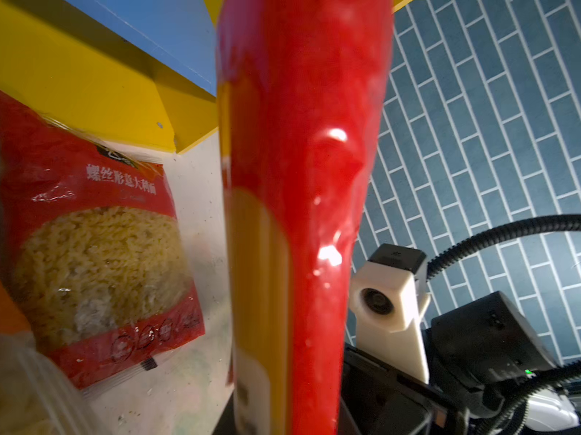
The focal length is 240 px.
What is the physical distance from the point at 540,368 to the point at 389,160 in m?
0.560

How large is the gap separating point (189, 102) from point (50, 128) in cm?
22.8

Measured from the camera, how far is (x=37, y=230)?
0.576 feet

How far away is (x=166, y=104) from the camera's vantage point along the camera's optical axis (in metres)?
0.414

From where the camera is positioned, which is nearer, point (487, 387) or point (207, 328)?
point (487, 387)

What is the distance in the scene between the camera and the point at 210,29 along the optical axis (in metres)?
0.357

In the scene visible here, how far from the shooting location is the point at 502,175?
58.2 cm

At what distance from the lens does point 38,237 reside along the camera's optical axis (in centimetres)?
17.5

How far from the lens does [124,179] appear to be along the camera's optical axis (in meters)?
0.243

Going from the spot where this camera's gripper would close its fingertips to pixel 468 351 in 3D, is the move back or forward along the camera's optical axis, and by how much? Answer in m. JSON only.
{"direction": "forward", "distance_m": 0.081}

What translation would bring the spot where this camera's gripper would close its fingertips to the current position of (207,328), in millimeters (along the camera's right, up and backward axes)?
(-114, -91, -245)

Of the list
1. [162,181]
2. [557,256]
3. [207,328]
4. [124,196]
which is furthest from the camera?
[557,256]

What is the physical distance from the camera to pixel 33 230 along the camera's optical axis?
175mm

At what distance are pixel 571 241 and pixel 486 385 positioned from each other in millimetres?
614

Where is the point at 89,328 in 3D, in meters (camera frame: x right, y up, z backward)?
(-0.159, -0.082, -0.181)

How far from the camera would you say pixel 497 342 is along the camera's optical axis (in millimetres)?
162

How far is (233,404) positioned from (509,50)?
79.7cm

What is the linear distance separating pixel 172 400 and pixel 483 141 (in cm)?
74.9

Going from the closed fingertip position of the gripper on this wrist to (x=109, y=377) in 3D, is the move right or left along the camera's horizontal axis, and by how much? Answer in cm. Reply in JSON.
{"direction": "left", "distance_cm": 15.9}

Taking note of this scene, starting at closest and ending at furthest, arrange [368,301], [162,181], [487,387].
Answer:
[368,301] → [487,387] → [162,181]

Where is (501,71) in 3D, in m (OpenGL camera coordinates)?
(0.458, 0.295, -0.577)

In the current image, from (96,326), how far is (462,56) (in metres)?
0.801

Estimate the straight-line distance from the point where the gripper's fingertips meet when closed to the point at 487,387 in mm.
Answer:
167

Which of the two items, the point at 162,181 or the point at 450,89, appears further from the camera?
the point at 450,89

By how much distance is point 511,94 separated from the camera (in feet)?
1.877

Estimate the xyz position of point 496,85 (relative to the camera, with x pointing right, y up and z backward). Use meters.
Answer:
(0.452, 0.269, -0.580)

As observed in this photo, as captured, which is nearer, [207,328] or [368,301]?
[368,301]
